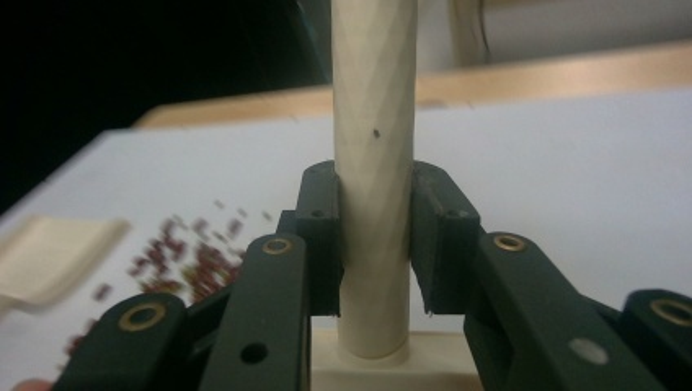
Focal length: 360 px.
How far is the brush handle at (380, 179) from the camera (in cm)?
9.3
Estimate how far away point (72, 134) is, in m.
1.000
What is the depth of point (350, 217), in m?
0.091
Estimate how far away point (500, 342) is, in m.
0.071
